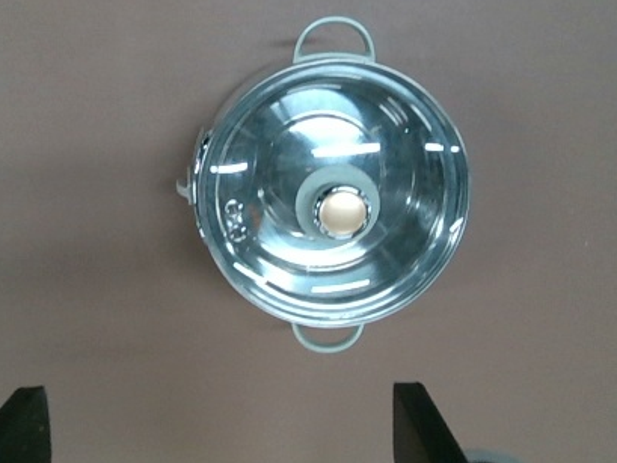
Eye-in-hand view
Q: So how far away from us is the point at (332, 432) in this picture? No need to be exact.
A: 73 centimeters
Q: Say the depth of the point at (160, 234). No need to be exact.
A: 65 centimeters
Q: i need the depth for the point at (125, 430)
No need to be exact.
A: 70 centimeters
Q: distance camera the point at (144, 245)
No need to be exact.
A: 65 centimeters
Q: distance camera the point at (52, 76)
No need to be exact.
A: 59 centimeters
